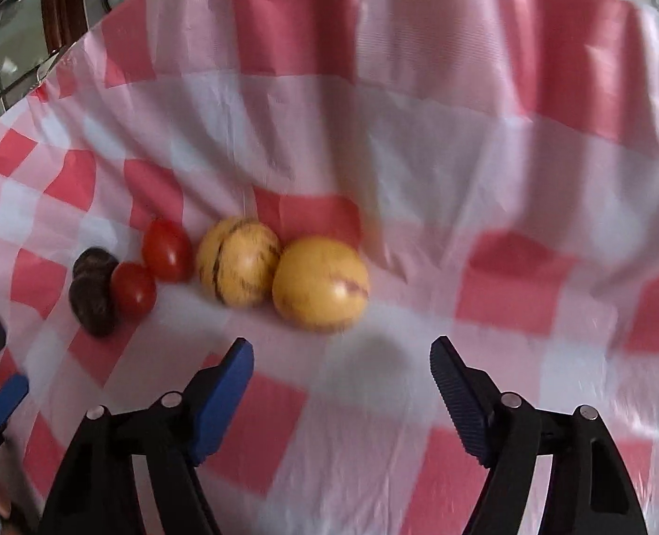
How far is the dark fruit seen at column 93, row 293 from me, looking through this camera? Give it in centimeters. about 12.4 centimeters
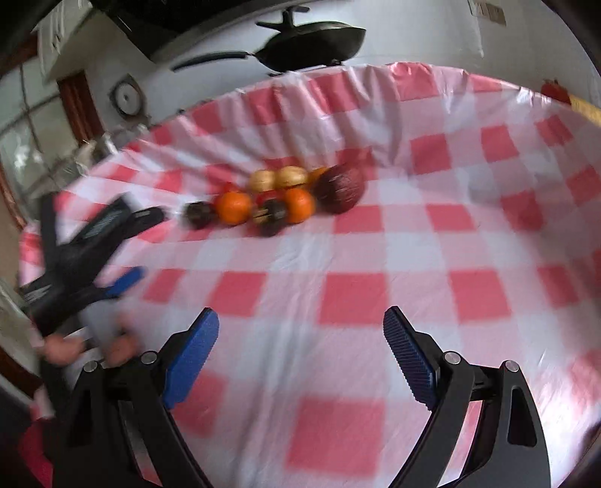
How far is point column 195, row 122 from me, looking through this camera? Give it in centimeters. about 30.9 centimeters
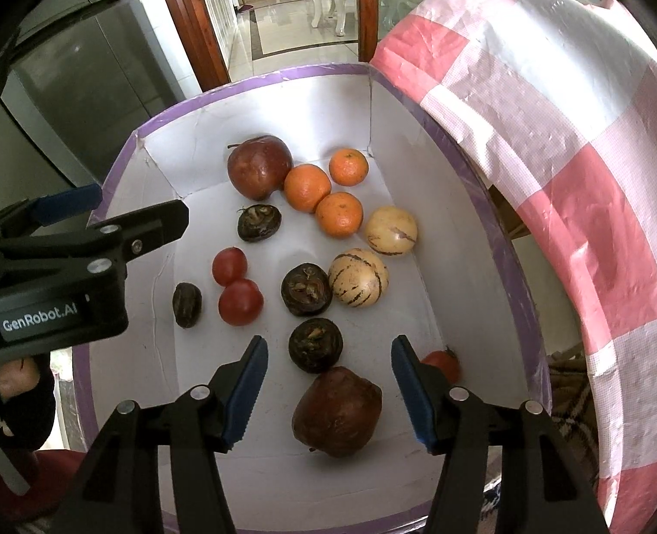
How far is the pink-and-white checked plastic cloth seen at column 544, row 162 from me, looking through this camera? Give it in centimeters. about 6.1 centimeters
